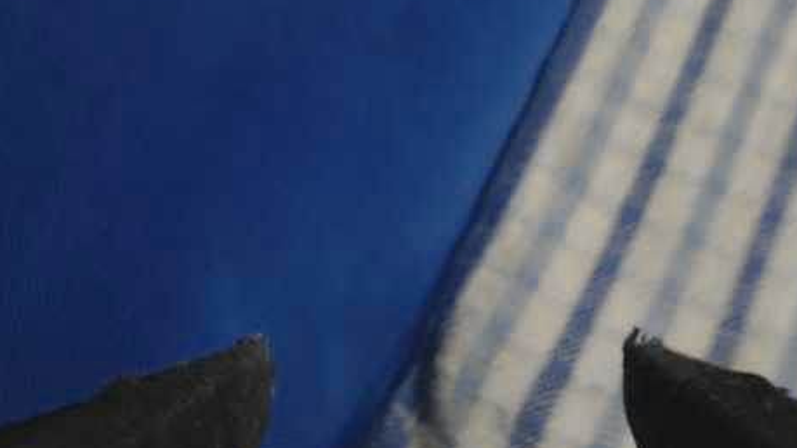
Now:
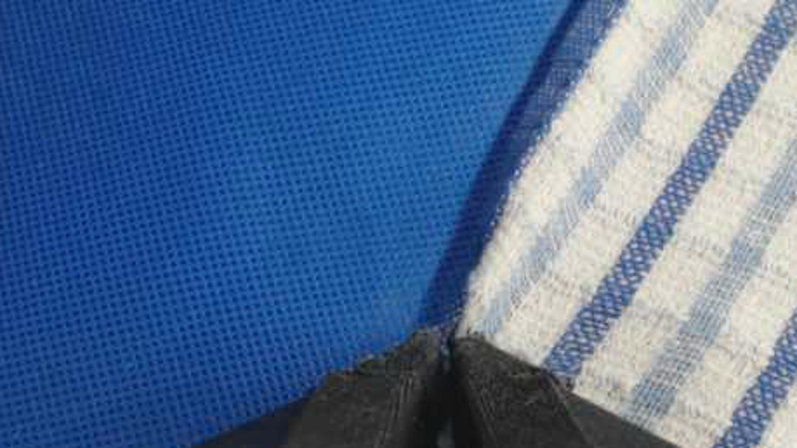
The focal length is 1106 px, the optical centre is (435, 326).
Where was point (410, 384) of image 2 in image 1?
on the gripper
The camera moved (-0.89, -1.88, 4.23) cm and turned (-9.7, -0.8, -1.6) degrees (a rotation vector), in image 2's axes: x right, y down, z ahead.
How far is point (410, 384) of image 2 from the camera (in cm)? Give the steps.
Same point in image 1: it moves with the camera, so can't triangulate
Depth by eye ~ 14.2 cm
